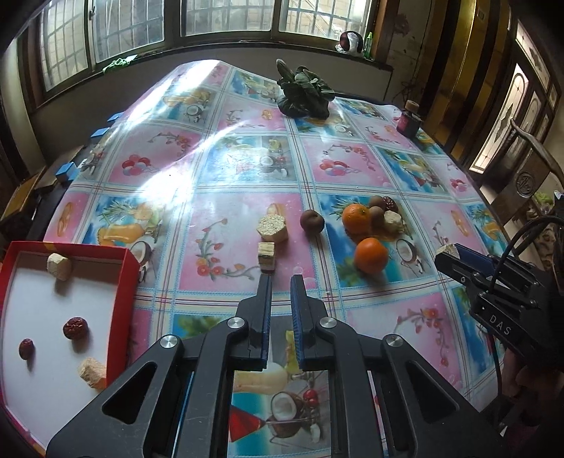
Input: Is the brown fruit at (312, 221) or the dark jar bigger in real life?
Output: The dark jar.
Input: Does the red tray at (123, 282) need to be pushed right or left to be horizontally centred in the photo?
Output: Right.
Input: Consider the red tray at (123, 282). Is the brown fruit at (312, 221) to its right or its left in the image?
Output: Right.
